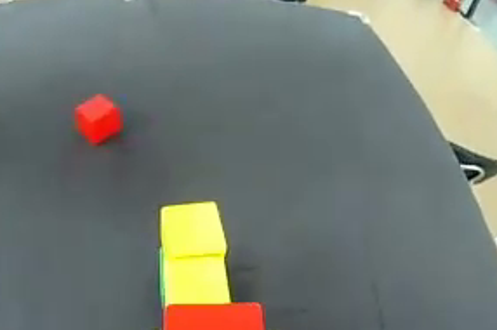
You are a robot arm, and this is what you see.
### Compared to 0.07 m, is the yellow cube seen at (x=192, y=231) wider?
nope

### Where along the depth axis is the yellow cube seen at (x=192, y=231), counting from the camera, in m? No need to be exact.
The yellow cube seen at (x=192, y=231) appears at a camera distance of 0.19 m.

